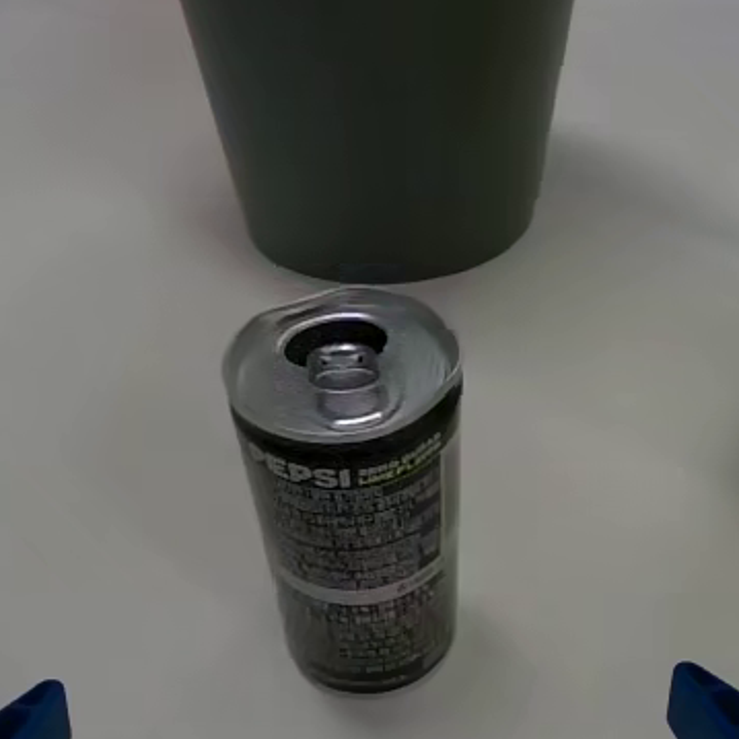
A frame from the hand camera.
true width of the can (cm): 4.7
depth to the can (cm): 16.5
